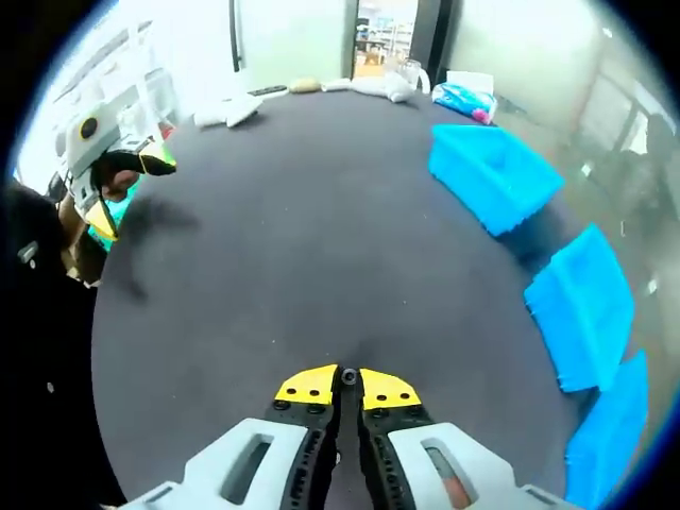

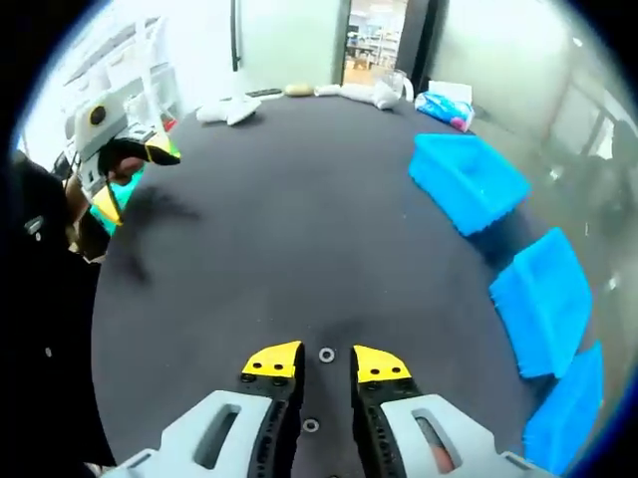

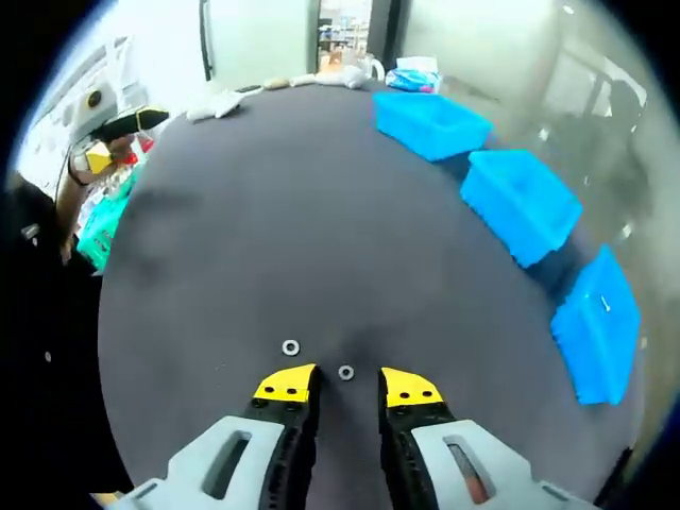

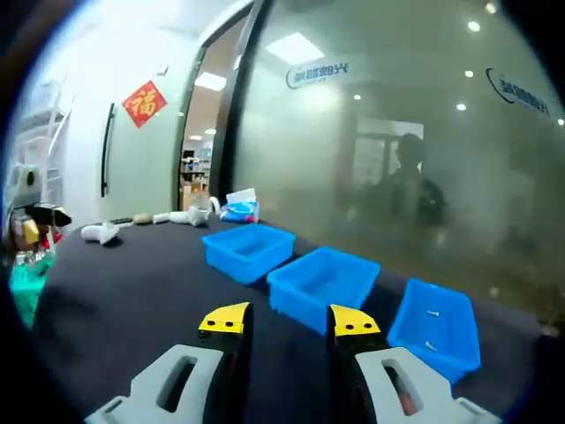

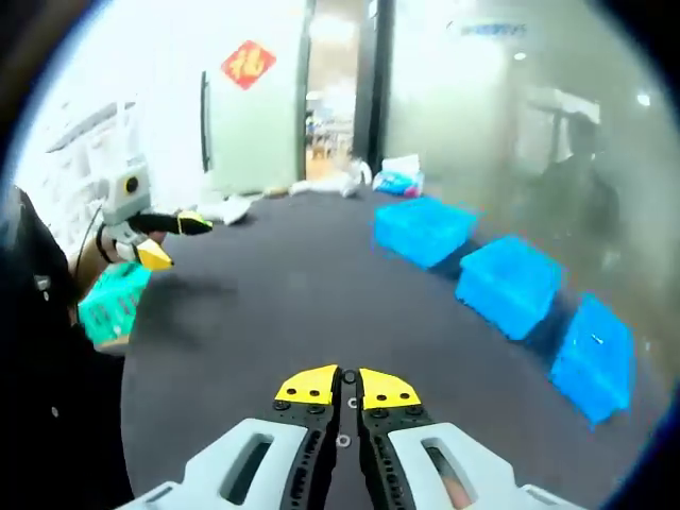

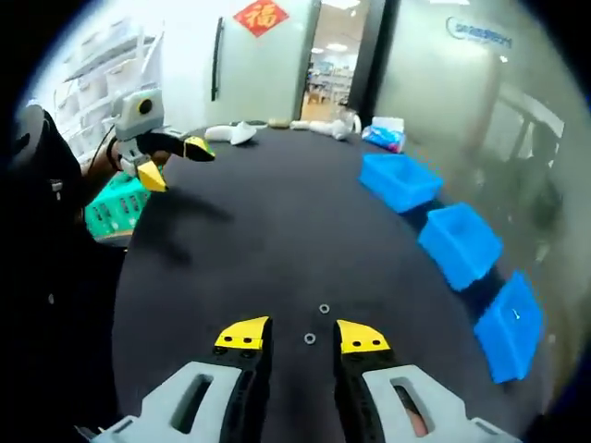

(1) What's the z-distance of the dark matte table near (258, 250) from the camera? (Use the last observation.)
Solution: Approx. 21.7 cm
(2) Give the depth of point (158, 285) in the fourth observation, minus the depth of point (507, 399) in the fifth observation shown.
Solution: 8.7 cm
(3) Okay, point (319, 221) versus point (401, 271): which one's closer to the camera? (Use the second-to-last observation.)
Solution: Point (401, 271)
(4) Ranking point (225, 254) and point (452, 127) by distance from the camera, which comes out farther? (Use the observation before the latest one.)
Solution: Point (452, 127)
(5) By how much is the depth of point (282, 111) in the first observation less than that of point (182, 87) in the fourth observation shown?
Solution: 86.1 cm
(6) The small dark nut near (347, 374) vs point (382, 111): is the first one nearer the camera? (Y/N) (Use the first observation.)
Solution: Y
